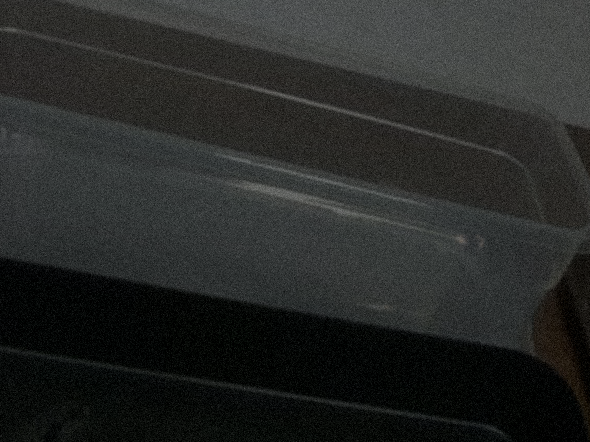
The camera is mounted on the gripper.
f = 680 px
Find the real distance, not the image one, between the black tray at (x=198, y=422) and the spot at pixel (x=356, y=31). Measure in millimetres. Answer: 398 millimeters
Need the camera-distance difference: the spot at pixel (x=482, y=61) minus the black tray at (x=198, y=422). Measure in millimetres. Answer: 301 millimeters
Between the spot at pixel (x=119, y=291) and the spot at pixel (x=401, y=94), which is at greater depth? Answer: The spot at pixel (x=401, y=94)
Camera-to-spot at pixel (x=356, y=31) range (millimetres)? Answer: 580 millimeters
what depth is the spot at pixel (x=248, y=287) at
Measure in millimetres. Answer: 293 millimeters
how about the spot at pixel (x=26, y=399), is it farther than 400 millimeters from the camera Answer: No
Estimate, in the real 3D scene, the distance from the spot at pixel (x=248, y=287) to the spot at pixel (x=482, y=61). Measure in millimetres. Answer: 384 millimeters
